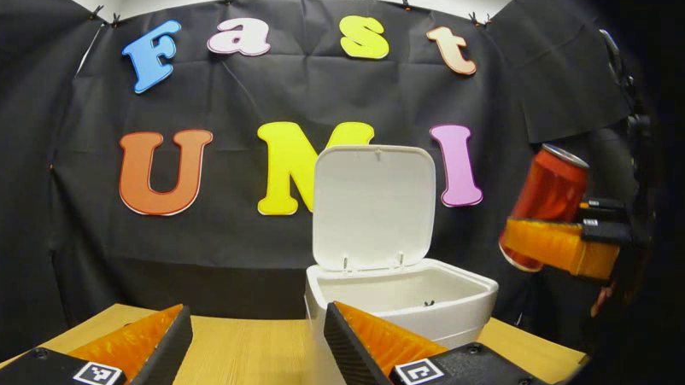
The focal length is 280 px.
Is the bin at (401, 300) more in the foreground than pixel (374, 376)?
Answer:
no
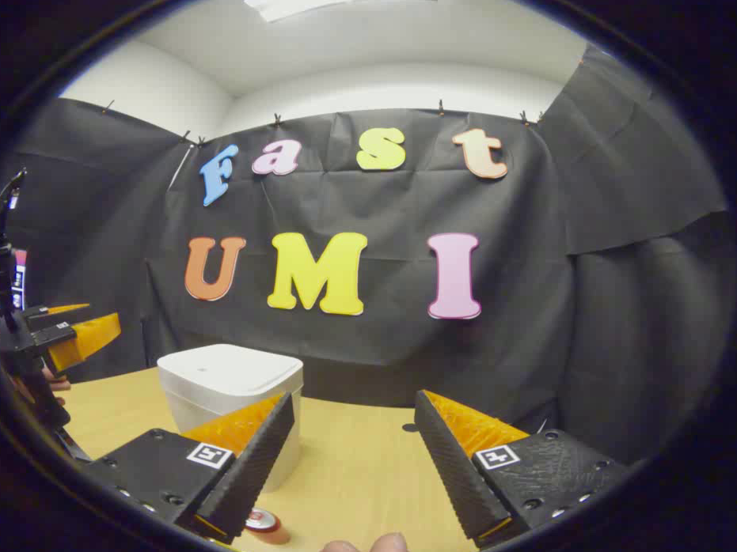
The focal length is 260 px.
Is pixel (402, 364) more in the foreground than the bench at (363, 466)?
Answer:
no
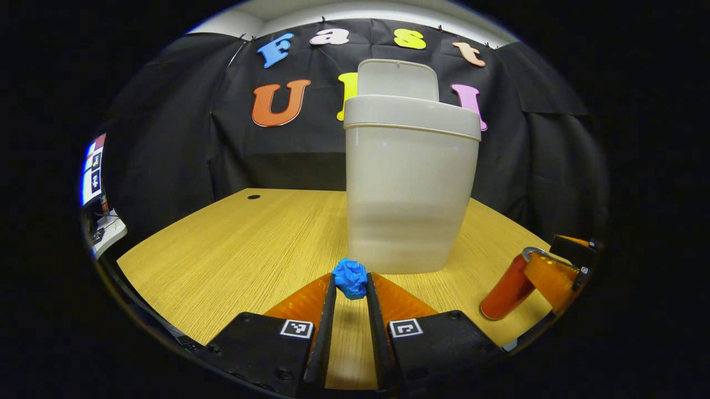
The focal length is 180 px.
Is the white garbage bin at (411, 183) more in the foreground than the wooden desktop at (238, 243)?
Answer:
yes
